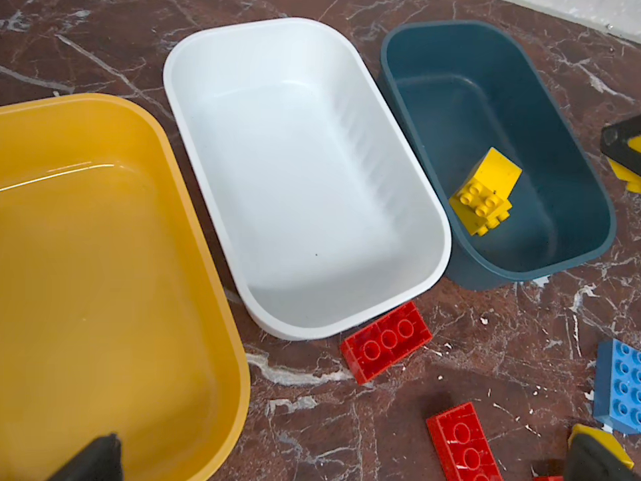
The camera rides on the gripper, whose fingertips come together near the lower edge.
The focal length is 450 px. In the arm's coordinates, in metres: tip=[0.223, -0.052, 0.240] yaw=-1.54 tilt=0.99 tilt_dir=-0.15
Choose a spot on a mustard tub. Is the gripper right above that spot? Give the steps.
Mustard tub: at (38, 259)
Spot straight below the gripper: (244, 473)
Error right in the picture ≈ -0.153 m
Error up in the picture ≈ 0.123 m
Picture right, in the arm's axes = (cos(yaw), sin(yaw)) = (cos(-1.54), sin(-1.54)) = (0.031, -1.000)
Picture up, in the arm's axes = (-sin(yaw), cos(yaw)) = (1.000, 0.031)
Move = error right * picture right + error up * picture up = -0.153 * (0.031, -1.000) + 0.123 * (1.000, 0.031) = (0.118, 0.157) m
Goal = tip + move = (0.223, -0.052) + (0.118, 0.157) = (0.341, 0.105) m
Distance to move = sqrt(0.118^2 + 0.157^2) = 0.196 m
Lined up (within 0.02 m)? 0.196 >= 0.02, so no
